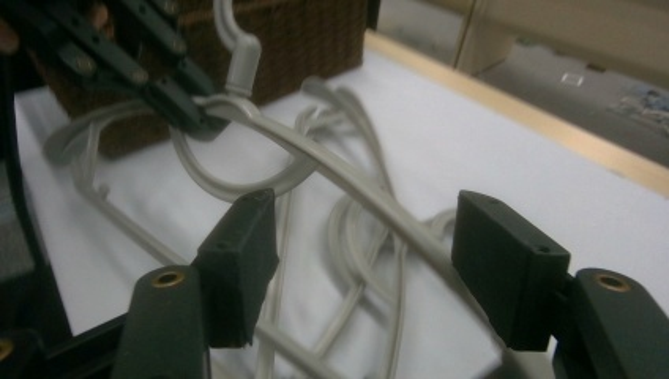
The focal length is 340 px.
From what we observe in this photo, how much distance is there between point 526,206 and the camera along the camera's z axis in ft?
1.100

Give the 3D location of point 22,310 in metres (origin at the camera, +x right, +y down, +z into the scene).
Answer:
(-0.226, 0.087, 0.248)

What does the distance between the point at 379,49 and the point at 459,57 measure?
54.04 inches

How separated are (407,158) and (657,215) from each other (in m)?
0.245

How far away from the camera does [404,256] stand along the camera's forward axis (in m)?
0.283

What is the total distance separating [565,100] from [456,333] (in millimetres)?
2010

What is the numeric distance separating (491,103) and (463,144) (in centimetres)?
14.7

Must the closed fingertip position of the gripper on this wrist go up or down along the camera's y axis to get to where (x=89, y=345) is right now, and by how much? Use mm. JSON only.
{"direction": "down", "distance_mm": 19}

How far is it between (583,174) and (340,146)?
0.880 ft

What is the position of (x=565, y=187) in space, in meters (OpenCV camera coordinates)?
(0.244, -0.004, 0.357)

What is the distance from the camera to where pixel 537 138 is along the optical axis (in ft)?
1.364

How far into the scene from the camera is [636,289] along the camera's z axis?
62 mm

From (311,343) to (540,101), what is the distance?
1.981 meters

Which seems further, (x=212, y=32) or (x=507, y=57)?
(x=507, y=57)

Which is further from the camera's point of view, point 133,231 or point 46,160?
point 46,160

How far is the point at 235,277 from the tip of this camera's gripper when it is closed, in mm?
53

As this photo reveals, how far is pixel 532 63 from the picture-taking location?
2.083 metres

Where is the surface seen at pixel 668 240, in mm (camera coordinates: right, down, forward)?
(305, 45, 310)

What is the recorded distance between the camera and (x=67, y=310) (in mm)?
247

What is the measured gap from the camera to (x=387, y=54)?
60.4 centimetres

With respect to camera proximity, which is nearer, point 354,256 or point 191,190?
point 354,256

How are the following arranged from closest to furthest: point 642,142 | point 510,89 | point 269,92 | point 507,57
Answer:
point 269,92
point 642,142
point 510,89
point 507,57

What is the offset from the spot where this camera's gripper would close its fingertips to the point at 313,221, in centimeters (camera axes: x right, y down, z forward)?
(-2.7, 2.0, 20.1)

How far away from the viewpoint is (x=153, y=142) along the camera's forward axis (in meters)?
0.377

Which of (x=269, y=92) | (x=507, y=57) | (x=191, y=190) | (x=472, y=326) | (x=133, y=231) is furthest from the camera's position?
(x=507, y=57)

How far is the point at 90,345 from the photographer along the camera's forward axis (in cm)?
6.1

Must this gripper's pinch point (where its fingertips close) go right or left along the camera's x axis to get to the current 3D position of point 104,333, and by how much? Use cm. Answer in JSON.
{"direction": "left", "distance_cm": 5.0}
